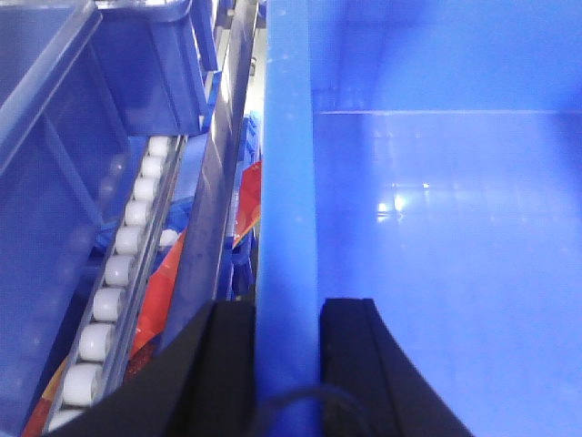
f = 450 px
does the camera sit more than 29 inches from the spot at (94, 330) no
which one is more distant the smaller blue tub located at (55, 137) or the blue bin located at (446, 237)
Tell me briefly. The smaller blue tub is further.
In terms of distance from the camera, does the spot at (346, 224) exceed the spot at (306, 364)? yes
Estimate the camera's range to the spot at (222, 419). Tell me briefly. About 3.0 inches.
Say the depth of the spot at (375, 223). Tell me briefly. The spot at (375, 223) sits about 11.9 inches away.
